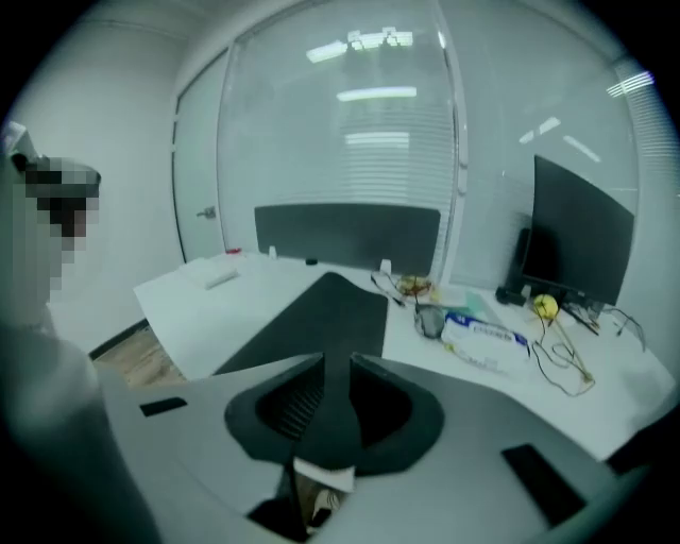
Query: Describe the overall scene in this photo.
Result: A robot's camera looks over a white desk in an office with frosted glass walls and a door on the left. The desk holds a black mat, a screen, tangled cables and a white and blue package. Ceiling lights are reflected in the glass, and part of the robot fills the foreground.
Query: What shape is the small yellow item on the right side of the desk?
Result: Roughly round
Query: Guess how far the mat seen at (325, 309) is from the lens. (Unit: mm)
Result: 378
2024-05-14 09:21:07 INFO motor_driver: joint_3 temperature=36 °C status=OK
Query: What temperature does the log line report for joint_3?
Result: 36 °C
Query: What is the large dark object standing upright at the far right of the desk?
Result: A computer monitor
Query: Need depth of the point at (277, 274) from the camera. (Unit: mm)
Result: 561
